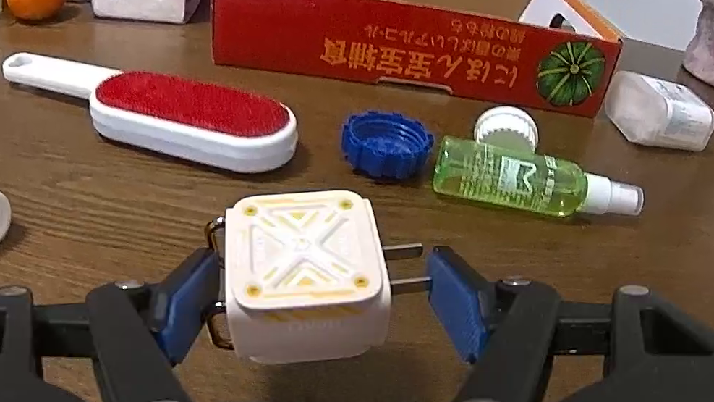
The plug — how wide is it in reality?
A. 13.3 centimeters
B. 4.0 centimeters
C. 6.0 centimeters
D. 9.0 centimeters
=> B
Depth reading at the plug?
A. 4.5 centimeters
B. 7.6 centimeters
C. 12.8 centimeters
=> C
